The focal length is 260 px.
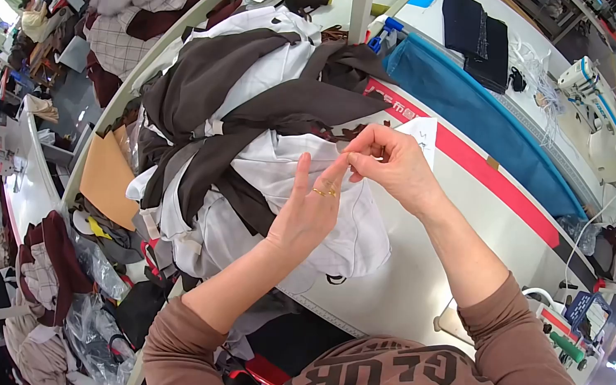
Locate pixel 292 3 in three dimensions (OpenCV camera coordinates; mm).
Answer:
(-69, -639, 688)

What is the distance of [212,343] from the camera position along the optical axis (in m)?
0.251

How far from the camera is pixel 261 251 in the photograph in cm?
28.8

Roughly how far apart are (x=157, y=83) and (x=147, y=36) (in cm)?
68.8

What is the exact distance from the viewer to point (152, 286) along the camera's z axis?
58.1cm

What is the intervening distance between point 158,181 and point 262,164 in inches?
7.17

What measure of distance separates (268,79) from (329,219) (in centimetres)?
25.6

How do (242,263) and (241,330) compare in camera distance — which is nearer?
(242,263)

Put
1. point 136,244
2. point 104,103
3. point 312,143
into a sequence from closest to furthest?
point 312,143 → point 136,244 → point 104,103

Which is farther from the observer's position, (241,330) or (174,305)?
(241,330)

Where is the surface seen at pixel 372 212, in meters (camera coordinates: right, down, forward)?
(0.102, 0.032, 0.398)

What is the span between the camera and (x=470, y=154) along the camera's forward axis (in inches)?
20.03

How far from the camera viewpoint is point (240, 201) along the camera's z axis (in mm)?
377

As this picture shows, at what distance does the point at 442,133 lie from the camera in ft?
1.702

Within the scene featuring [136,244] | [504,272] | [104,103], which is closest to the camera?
[504,272]

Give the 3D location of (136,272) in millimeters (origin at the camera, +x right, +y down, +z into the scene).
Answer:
(-544, 253, 641)

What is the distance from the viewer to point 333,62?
1.596 feet

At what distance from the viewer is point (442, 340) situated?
0.452 metres

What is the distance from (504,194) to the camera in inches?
19.32

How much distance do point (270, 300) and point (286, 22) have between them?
76.5 centimetres

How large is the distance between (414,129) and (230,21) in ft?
1.477

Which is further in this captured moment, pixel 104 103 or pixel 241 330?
pixel 104 103

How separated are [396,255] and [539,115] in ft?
2.105
